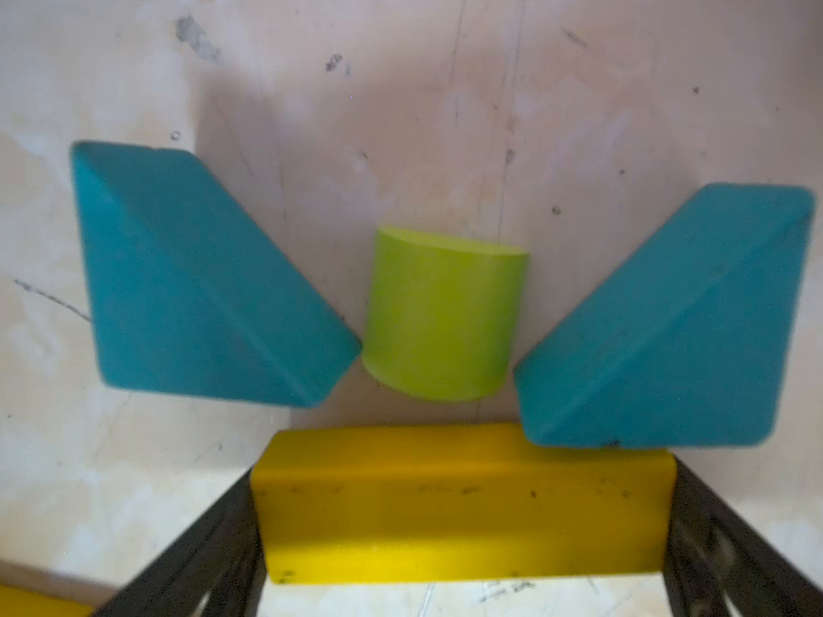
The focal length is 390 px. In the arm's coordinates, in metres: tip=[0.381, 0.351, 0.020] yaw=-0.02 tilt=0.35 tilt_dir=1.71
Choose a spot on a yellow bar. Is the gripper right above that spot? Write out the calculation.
Yellow bar: at (464, 524)
Going straight down, the gripper lands at: (453, 487)
Error right in the image ~ 0.003 m
Error up in the image ~ 0.002 m
Image right, in the arm's axes = (cos(yaw), sin(yaw)) = (cos(-0.02), sin(-0.02)) = (1.000, -0.020)
Image up, in the arm's axes = (-sin(yaw), cos(yaw)) = (0.020, 1.000)
Move = error right * image right + error up * image up = 0.003 * (1.000, -0.020) + 0.002 * (0.020, 1.000) = (0.003, 0.002) m
Goal = tip + move = (0.381, 0.351) + (0.003, 0.002) = (0.384, 0.353) m
Distance to move = sqrt(0.003**2 + 0.002**2) = 0.004 m
Lined up (within 0.02 m)? 0.004 < 0.02, so yes
